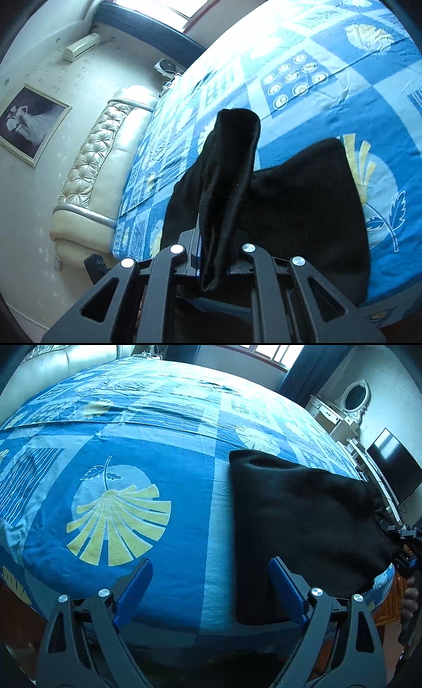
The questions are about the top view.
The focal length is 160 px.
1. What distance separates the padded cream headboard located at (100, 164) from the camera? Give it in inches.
43.6 in
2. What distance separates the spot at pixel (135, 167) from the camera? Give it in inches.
46.0 in
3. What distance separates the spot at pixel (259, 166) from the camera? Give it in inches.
9.3 in
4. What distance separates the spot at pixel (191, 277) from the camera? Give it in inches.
2.5 in
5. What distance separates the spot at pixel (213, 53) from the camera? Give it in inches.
33.3 in
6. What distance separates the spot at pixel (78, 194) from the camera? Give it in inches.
35.6 in
